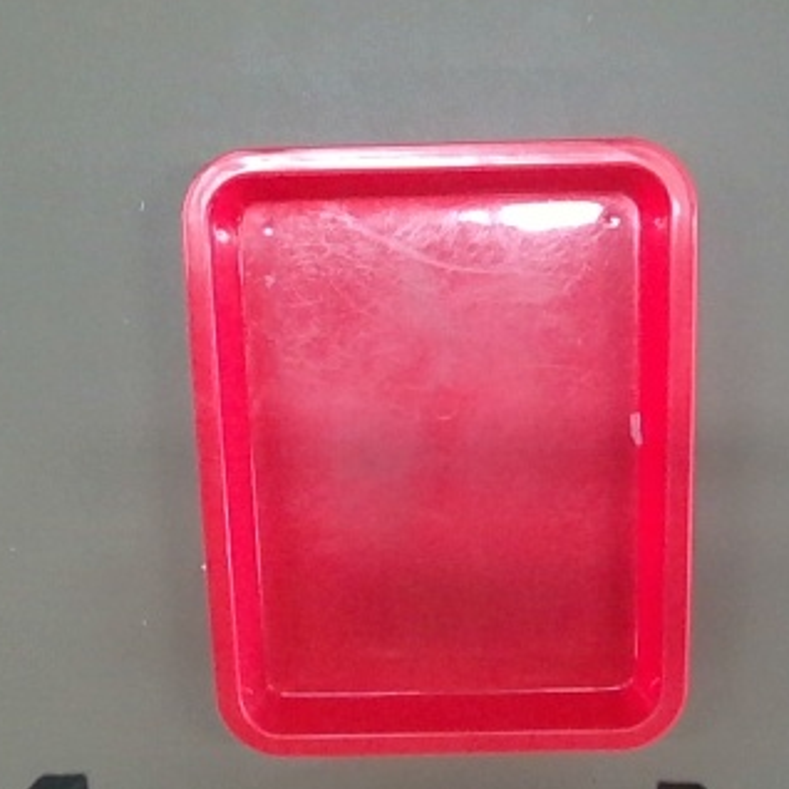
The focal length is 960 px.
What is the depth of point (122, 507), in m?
0.554
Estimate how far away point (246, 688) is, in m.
0.550
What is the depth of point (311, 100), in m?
0.513
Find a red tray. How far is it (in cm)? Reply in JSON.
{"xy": [442, 336], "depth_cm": 53.3}
